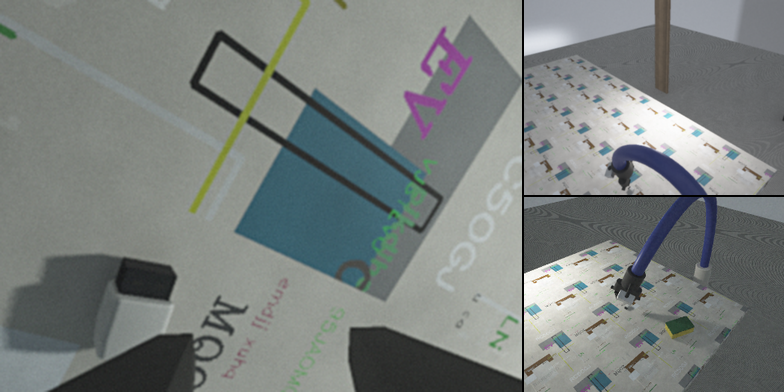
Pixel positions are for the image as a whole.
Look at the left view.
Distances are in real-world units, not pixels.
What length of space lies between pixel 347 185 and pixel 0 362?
0.356 ft

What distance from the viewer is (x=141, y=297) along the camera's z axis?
11.3cm

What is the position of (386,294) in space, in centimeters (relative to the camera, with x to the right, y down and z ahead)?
(4.7, 3.7, 16.6)

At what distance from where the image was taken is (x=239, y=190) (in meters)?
0.127

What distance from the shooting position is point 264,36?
11.7 centimetres

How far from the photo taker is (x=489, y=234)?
0.181 m

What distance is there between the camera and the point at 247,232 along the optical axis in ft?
0.432

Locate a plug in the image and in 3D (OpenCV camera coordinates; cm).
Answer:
[133,306], at (-3.2, 2.7, 10.9)

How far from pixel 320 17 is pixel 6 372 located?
0.404ft

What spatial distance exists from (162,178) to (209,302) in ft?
0.134

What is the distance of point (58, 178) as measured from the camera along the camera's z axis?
0.105 meters

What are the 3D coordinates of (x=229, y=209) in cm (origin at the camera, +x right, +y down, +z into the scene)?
(-0.9, 0.4, 12.7)

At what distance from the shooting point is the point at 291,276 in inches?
5.65

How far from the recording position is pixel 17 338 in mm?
111
